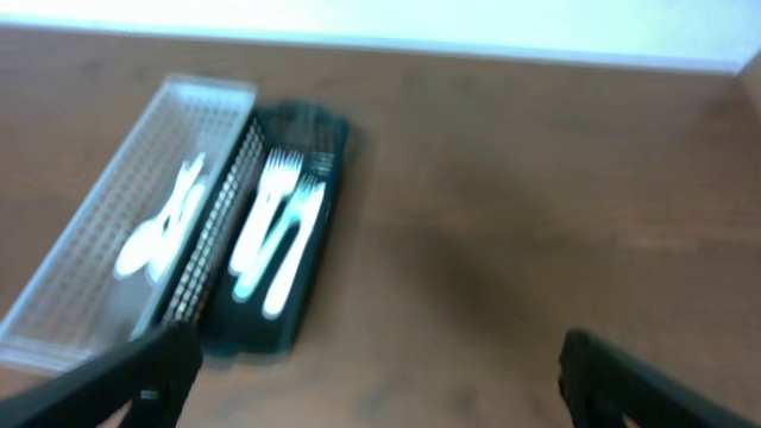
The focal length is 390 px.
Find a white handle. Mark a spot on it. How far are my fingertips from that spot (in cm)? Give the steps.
Where the fingertips would meet: at (376, 354), depth ≈ 9.5 cm
White handle: at (246, 283), depth ≈ 43.8 cm
Ahead = object depth - fingertip depth = 43.8 - 9.5 = 34.3 cm
Right of the fingertips ≈ -14.8 cm
Down from the fingertips ≈ 4.6 cm
Distance = sqrt(ahead^2 + right^2 + down^2) = sqrt(34.3^2 + (-14.8)^2 + 4.6^2) = 37.6 cm
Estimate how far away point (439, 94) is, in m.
0.604
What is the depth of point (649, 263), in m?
0.459
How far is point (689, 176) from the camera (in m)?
0.525
